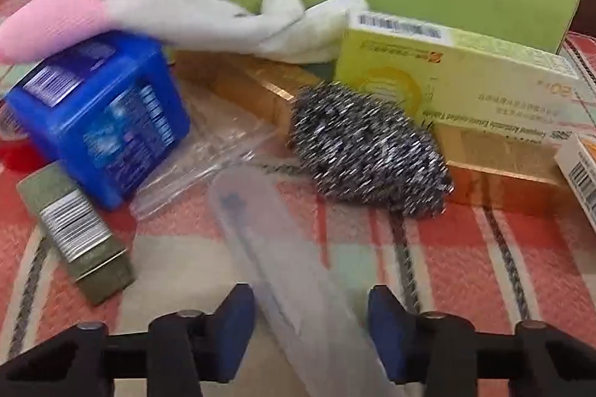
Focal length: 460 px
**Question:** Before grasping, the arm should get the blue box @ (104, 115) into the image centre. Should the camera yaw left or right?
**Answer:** left

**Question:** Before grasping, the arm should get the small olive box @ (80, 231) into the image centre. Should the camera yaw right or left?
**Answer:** left

